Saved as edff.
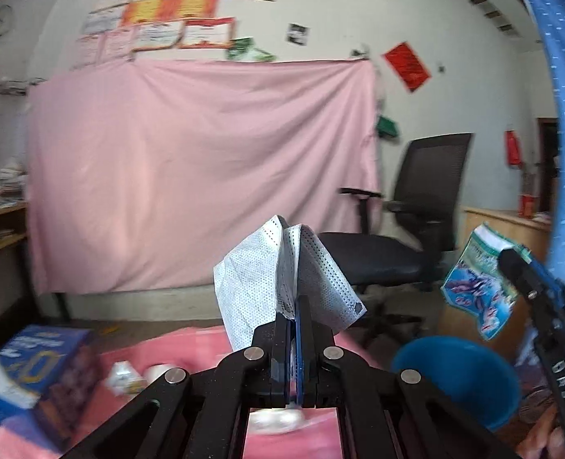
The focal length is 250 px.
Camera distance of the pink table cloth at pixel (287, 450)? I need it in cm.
~17.6 cm

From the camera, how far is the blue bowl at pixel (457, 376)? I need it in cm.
~37.6 cm

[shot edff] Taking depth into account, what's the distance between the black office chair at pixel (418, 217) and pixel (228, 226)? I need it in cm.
~83.4 cm

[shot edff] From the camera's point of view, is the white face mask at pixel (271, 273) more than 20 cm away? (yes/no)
no

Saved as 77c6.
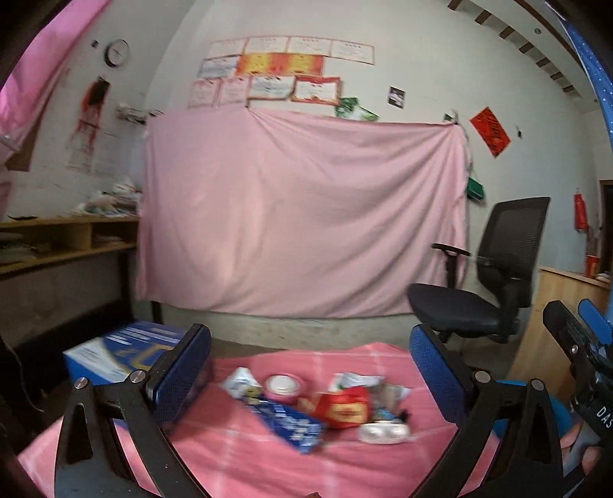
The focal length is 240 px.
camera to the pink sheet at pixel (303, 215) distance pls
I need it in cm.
~118.7 cm

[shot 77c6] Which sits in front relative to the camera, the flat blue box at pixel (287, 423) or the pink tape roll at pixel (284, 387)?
the flat blue box

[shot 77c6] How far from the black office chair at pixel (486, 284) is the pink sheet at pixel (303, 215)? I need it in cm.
~101.6 cm

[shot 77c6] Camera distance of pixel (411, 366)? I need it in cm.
~35.7 cm

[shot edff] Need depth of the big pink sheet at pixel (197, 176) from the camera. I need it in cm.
~109.7 cm

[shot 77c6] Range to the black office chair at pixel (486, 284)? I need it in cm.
~91.7 cm

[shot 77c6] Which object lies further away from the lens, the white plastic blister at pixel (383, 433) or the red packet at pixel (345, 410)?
the red packet

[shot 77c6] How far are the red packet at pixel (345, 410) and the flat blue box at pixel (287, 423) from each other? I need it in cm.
~7.5 cm

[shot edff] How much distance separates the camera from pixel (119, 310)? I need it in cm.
~113.2 cm

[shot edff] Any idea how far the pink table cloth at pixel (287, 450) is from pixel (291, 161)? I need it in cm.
~115.5 cm

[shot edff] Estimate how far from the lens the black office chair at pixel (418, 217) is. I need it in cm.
~63.4 cm

